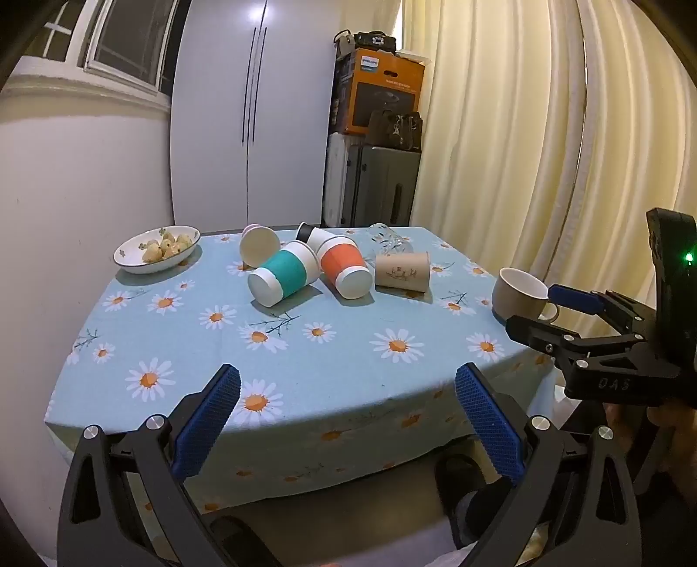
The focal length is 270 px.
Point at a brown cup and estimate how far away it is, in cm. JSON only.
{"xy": [395, 270], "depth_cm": 41.9}
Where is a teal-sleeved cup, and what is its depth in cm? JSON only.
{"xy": [291, 268], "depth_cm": 36.9}
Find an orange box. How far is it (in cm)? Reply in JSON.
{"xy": [371, 79], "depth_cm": 113.5}
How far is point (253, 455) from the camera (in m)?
0.234
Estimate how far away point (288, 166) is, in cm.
153.1
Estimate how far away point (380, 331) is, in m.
0.355
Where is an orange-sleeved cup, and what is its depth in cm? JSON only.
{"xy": [342, 262], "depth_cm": 39.7}
